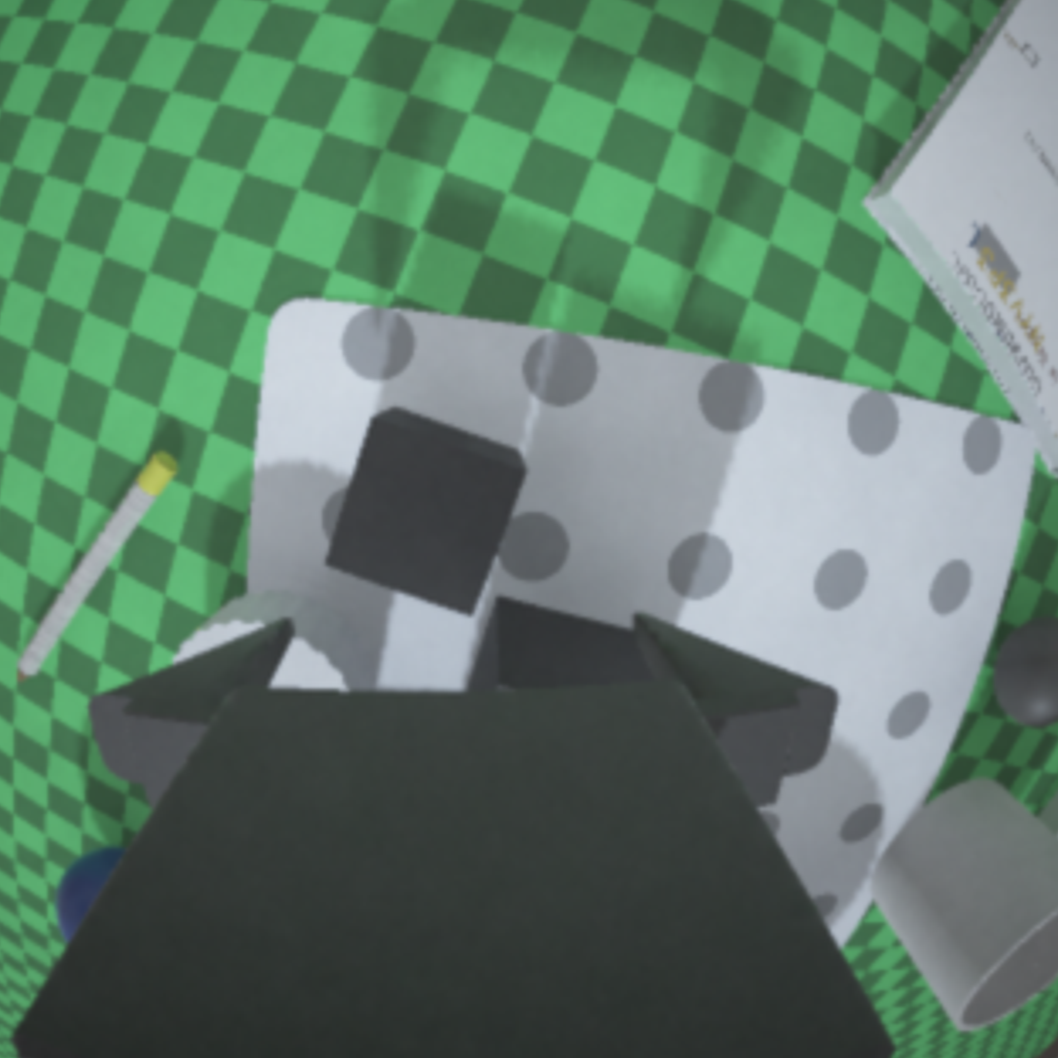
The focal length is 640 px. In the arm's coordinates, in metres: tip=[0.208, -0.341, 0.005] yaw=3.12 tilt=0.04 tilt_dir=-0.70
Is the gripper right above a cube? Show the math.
Cube: pixel (425, 510)
Where the gripper would land: (469, 568)
Error right in the image ~ -0.009 m
Error up in the image ~ 0.026 m
Image right, in the arm's axes = (cos(yaw), sin(yaw)) = (cos(3.12), sin(3.12)) = (-1.000, 0.022)
Image up, in the arm's axes = (-sin(yaw), cos(yaw)) = (-0.022, -1.000)
Move = error right * image right + error up * image up = -0.009 * (-1.000, 0.022) + 0.026 * (-0.022, -1.000) = (0.008, -0.026) m
New position = tip + move = (0.208, -0.341) + (0.008, -0.026) = (0.216, -0.367) m
Distance to move = sqrt(0.008**2 + (-0.026)**2) = 0.027 m
Lined up (within 0.02 m)? 0.027 >= 0.02, so no
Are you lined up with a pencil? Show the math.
Pencil: pixel (96, 561)
Where the gripper would land: (469, 568)
Error right in the image ~ -0.122 m
Error up in the image ~ 0.000 m
Image right, in the arm's axes = (cos(yaw), sin(yaw)) = (cos(3.12), sin(3.12)) = (-1.000, 0.022)
Image up, in the arm's axes = (-sin(yaw), cos(yaw)) = (-0.022, -1.000)
Move = error right * image right + error up * image up = -0.122 * (-1.000, 0.022) + 0.000 * (-0.022, -1.000) = (0.122, -0.003) m
New position = tip + move = (0.208, -0.341) + (0.122, -0.003) = (0.330, -0.344) m
Distance to move = sqrt(0.122**2 + (-0.003)**2) = 0.122 m
Lined up (within 0.02 m)? 0.122 >= 0.02, so no
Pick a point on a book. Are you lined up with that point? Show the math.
Book: pixel (1049, 208)
Where the gripper would land: (469, 568)
Error right in the image ~ 0.204 m
Error up in the image ~ 0.119 m
Image right, in the arm's axes = (cos(yaw), sin(yaw)) = (cos(3.12), sin(3.12)) = (-1.000, 0.022)
Image up, in the arm's axes = (-sin(yaw), cos(yaw)) = (-0.022, -1.000)
Move = error right * image right + error up * image up = 0.204 * (-1.000, 0.022) + 0.119 * (-0.022, -1.000) = (-0.207, -0.115) m
New position = tip + move = (0.208, -0.341) + (-0.207, -0.115) = (0.001, -0.456) m
Distance to move = sqrt((-0.207)**2 + (-0.115)**2) = 0.237 m
Lined up (within 0.02 m)? 0.237 >= 0.02, so no
